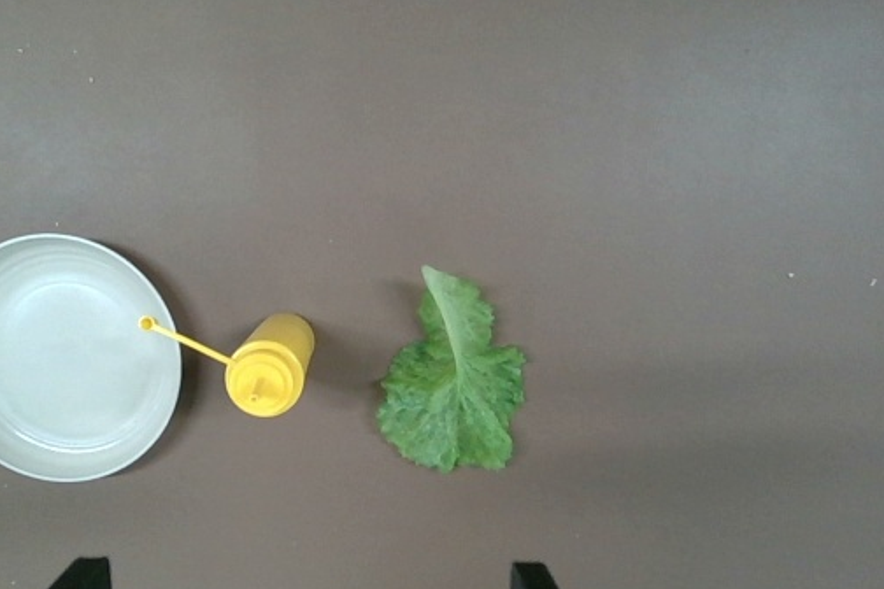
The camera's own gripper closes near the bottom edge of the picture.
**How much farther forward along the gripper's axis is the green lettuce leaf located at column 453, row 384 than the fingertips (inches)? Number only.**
14.2

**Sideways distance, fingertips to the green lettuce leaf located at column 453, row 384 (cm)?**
right 8.5

